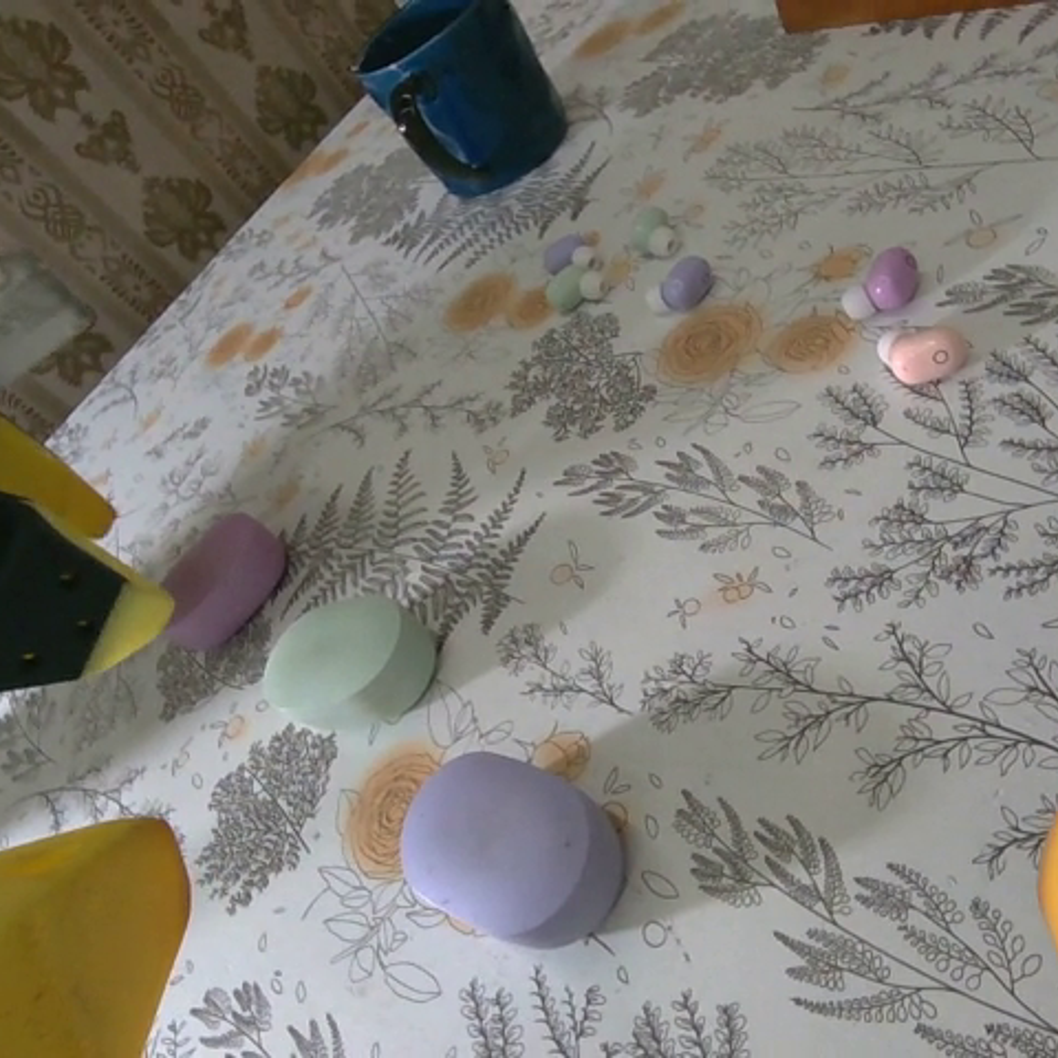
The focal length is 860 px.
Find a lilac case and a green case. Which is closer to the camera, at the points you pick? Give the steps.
Lilac case: at (510, 849), depth: about 20.5 cm
Green case: at (349, 657), depth: about 27.6 cm
Comparison: 20.5 < 27.6
Closer: lilac case
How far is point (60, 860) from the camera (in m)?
0.080
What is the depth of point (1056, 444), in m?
0.228
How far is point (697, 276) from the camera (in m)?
0.331
